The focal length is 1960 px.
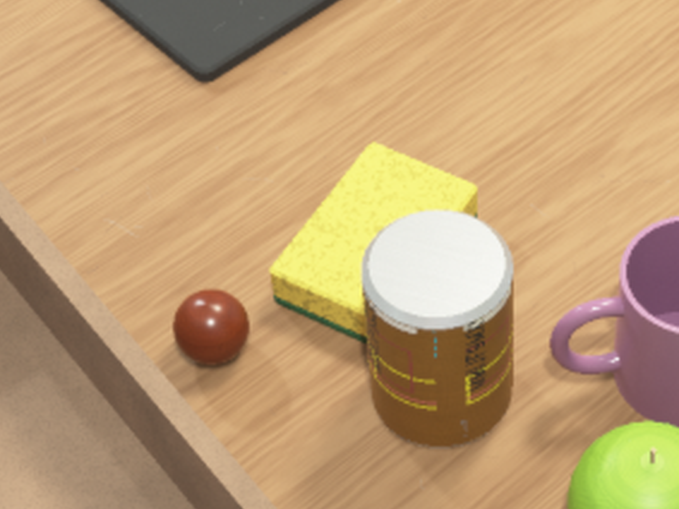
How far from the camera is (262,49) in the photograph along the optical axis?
1.202 meters

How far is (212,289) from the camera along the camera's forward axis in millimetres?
1047

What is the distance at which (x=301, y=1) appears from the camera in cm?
121.2

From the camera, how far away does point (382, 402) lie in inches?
39.63
